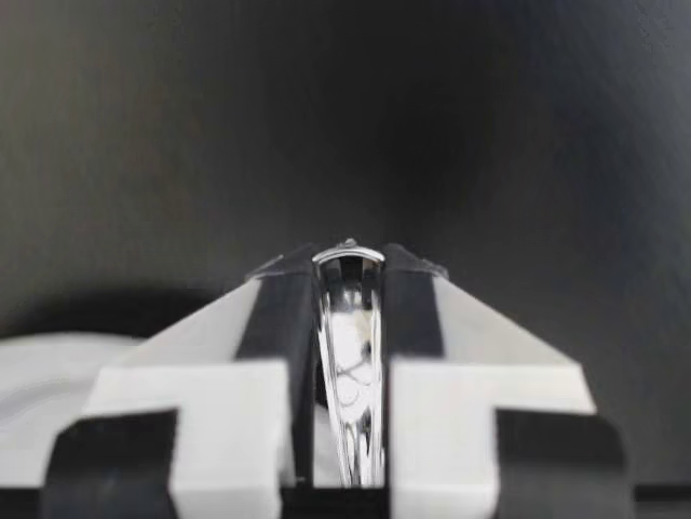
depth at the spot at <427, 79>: 16.9 centimeters
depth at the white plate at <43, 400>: 24.6 centimeters
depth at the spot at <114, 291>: 22.2 centimeters
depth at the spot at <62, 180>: 21.0 centimeters
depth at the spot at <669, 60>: 15.3 centimeters
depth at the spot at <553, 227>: 17.5 centimeters
